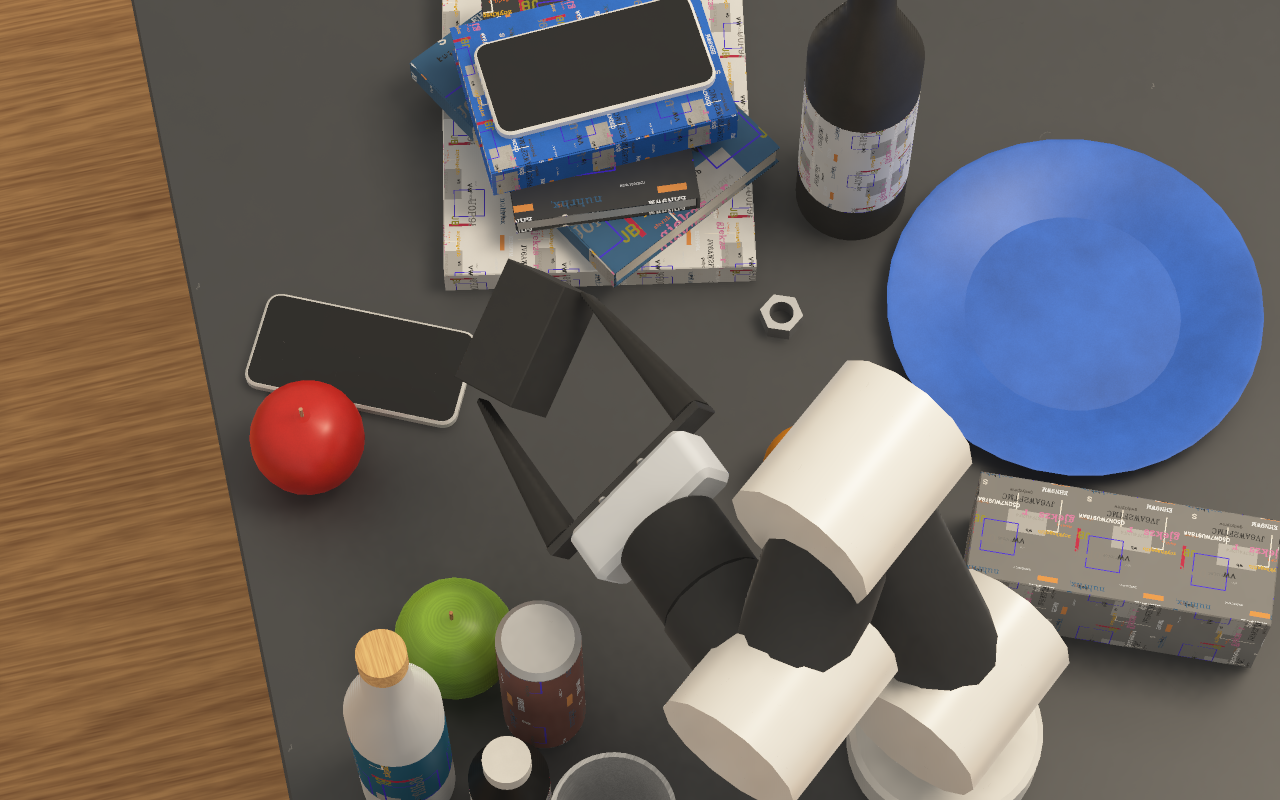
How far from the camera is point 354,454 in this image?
210.5 cm

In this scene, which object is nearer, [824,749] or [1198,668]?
[824,749]

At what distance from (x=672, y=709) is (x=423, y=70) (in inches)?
22.98

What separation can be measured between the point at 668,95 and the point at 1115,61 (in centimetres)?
34.2

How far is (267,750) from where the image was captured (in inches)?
107.30

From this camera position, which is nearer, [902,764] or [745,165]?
[902,764]

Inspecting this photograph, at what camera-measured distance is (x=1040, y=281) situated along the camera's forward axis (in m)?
2.202

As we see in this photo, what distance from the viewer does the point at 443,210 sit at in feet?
7.237

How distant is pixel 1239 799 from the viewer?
6.726 ft

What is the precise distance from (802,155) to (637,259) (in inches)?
5.19

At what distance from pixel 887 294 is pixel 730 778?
43.9 cm

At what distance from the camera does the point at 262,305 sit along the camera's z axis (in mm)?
2201

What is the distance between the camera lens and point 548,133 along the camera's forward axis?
2.154 meters

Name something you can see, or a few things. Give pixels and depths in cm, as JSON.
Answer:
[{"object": "phone", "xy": [594, 67], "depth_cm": 216.6}, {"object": "box", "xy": [525, 339], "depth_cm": 197.3}]

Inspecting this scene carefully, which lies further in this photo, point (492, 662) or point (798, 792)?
point (492, 662)

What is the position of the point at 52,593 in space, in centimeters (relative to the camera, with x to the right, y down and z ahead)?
(-51.0, 16.8, 278.6)

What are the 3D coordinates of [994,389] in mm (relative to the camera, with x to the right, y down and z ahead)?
(239, -7, 2165)

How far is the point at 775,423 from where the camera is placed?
7.094 feet
